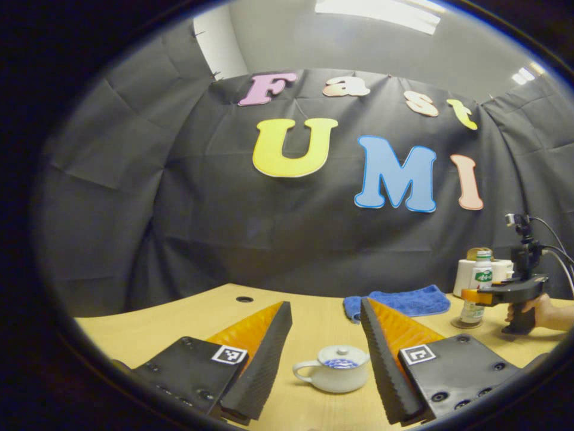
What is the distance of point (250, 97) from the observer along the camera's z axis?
88.6 cm

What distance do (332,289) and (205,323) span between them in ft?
1.484

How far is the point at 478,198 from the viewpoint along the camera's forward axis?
0.547 m

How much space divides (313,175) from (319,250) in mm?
314

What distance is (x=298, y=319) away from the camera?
0.464m

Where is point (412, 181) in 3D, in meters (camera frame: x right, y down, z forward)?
(0.480, -0.157, 0.630)

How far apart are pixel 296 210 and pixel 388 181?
1.213ft

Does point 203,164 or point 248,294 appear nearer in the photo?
point 248,294

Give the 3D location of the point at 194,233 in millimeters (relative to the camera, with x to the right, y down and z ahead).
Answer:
(-403, 81, 762)

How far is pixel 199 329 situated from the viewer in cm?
34.6

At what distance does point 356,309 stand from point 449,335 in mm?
285

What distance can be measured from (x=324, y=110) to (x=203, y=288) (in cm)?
105.2

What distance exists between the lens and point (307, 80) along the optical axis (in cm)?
85.8

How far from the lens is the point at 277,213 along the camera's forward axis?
0.706 m

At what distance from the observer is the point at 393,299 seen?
506 mm

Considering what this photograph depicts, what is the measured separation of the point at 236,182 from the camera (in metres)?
0.759

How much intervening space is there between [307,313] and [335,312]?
88 millimetres

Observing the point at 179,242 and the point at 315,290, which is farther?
the point at 179,242

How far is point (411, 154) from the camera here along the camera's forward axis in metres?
0.648

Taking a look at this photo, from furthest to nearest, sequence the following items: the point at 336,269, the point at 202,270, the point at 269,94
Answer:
the point at 269,94, the point at 202,270, the point at 336,269

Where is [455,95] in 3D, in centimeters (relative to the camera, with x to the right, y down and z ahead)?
(106.1, -98.3, 66.0)

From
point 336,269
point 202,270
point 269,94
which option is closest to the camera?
point 336,269

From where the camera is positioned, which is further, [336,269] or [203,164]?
[203,164]
